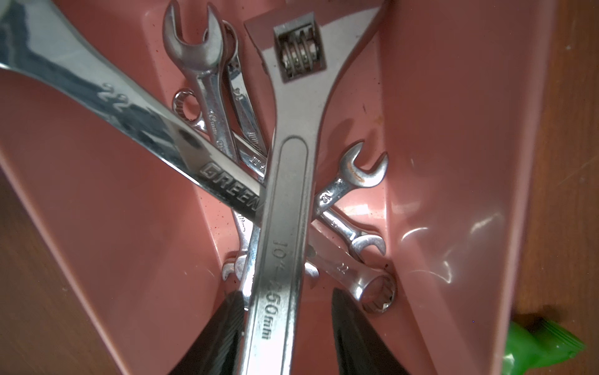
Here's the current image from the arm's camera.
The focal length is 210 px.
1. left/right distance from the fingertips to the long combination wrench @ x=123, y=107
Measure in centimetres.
6.0cm to the left.
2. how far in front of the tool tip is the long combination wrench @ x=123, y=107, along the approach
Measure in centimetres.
1.5cm.
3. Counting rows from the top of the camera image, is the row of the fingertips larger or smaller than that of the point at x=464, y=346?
Smaller.
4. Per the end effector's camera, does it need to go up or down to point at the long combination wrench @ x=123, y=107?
Up.
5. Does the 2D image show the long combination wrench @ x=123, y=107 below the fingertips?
No.
